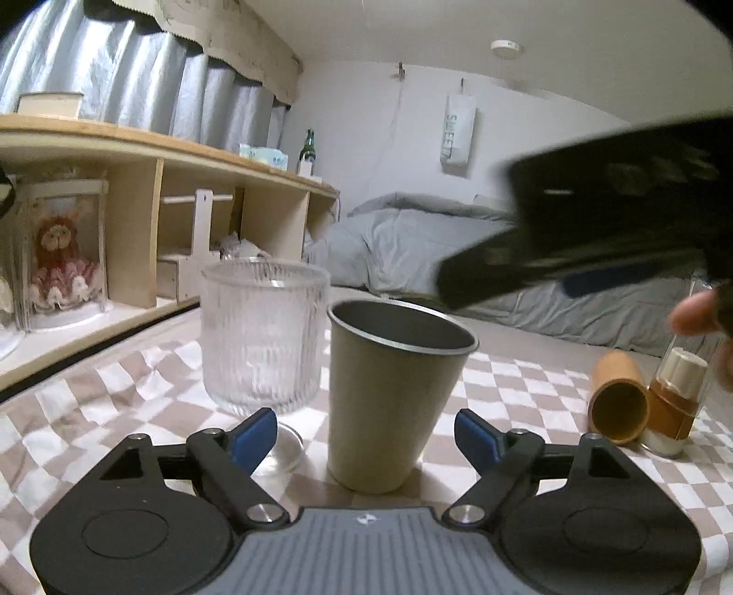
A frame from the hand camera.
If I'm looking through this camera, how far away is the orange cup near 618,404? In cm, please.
29.4 centimetres
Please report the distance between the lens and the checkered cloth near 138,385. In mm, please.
307 millimetres
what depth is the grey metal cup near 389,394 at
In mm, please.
164 millimetres
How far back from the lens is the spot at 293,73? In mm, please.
1198 millimetres
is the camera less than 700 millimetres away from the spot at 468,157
no
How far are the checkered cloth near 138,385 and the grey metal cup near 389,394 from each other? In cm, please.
29.5 centimetres
